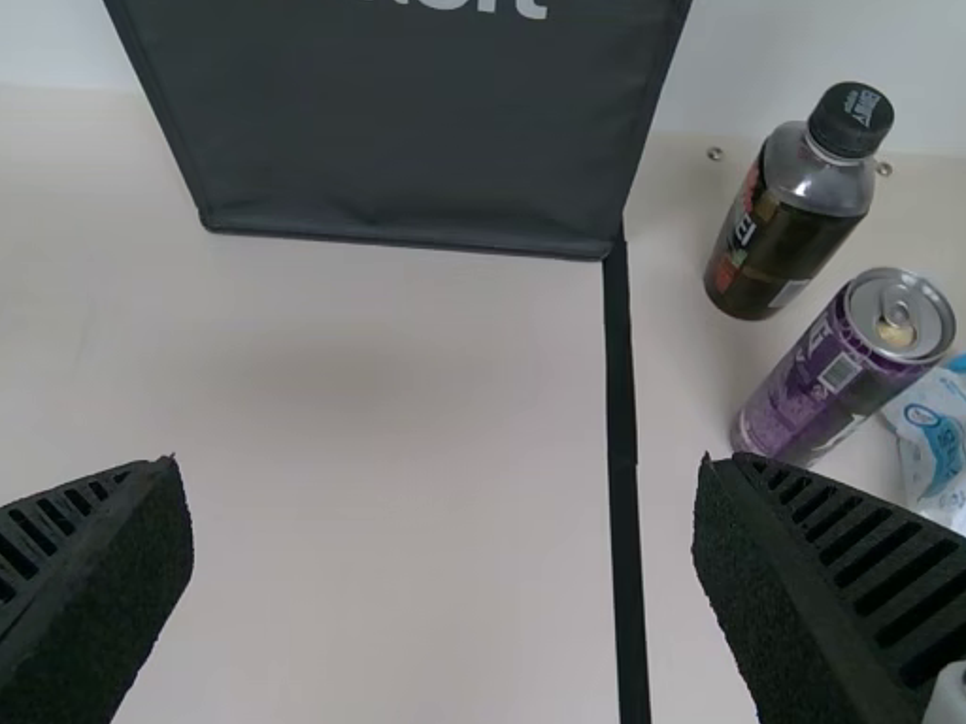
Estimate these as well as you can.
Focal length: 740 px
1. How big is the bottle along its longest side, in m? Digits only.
0.167
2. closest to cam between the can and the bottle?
can
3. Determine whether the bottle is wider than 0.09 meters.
no
